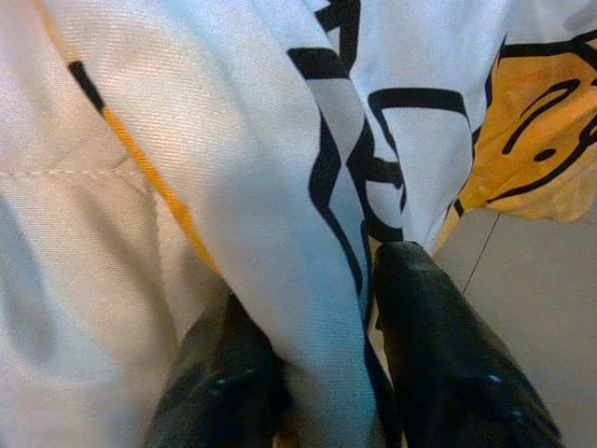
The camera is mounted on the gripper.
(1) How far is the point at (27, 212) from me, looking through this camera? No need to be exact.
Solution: 8 centimeters
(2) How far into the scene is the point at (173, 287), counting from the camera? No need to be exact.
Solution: 9 centimeters
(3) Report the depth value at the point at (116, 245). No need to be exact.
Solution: 8 centimeters
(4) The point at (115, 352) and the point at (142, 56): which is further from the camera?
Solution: the point at (115, 352)
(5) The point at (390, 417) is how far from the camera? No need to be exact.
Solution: 7 centimeters
